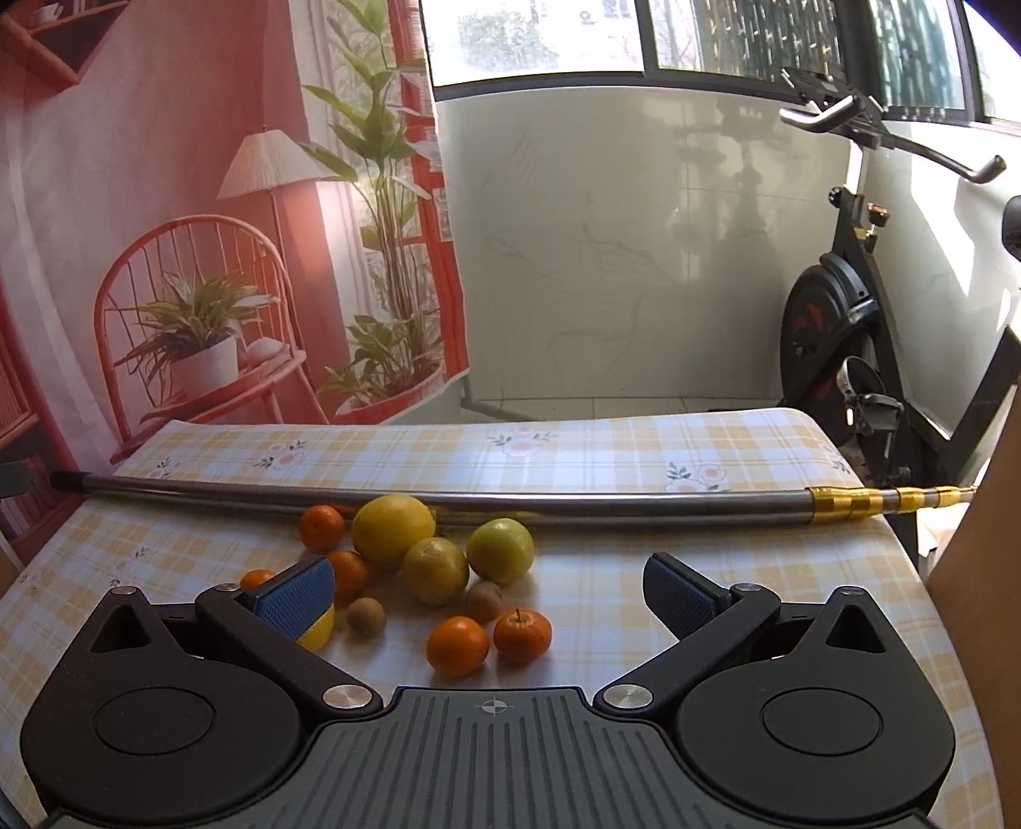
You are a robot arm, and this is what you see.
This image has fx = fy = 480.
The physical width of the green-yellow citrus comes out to 0.046m.
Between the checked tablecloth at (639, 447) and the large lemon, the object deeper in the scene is the checked tablecloth.
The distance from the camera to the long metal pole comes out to 0.359m.
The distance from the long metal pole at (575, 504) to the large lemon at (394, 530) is 0.137m.
